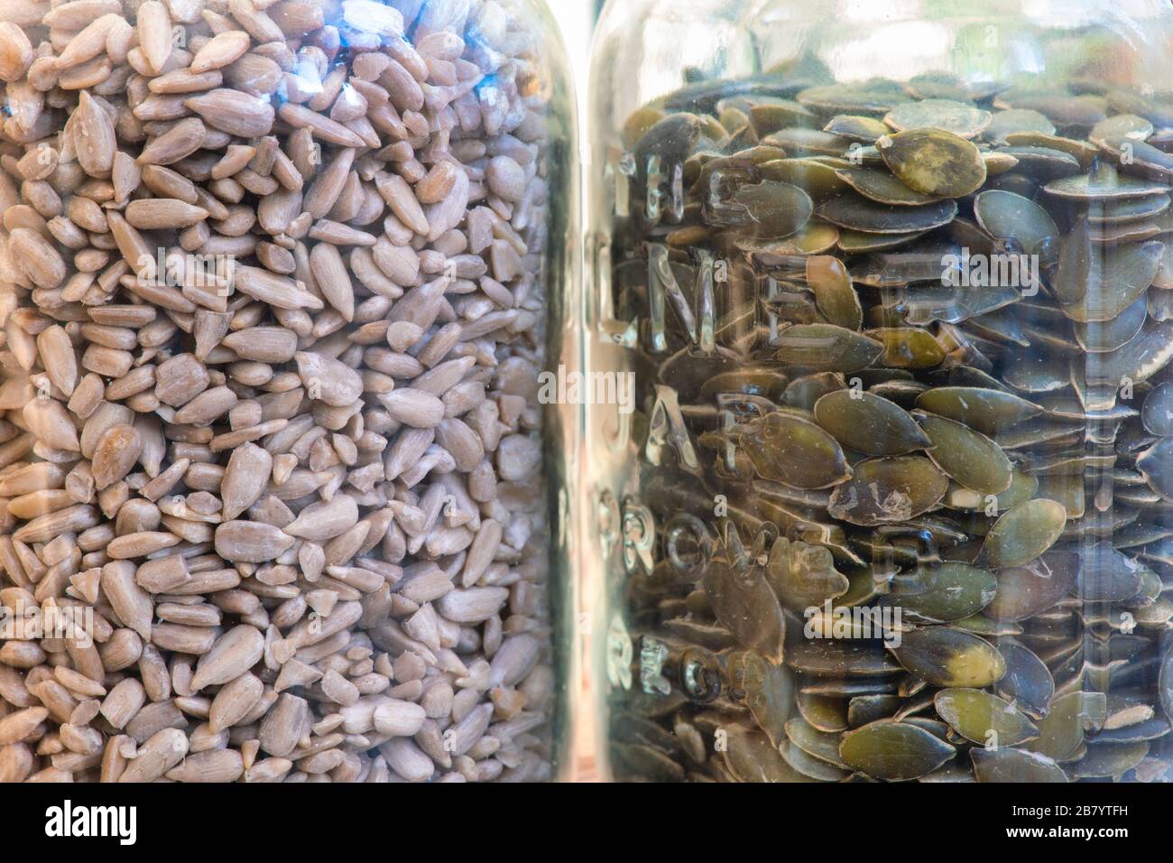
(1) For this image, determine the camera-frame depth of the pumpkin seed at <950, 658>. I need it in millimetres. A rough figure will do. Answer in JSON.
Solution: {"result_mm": 193}
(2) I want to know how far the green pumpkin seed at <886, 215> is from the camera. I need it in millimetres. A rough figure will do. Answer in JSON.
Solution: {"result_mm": 192}
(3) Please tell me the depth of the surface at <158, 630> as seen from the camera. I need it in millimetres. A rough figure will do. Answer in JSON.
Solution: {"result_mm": 191}
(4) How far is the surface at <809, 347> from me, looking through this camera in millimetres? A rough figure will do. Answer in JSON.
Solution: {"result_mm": 196}
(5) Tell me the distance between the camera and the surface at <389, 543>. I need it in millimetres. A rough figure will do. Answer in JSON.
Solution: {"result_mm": 200}
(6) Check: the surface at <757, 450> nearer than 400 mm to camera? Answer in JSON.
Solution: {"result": true}
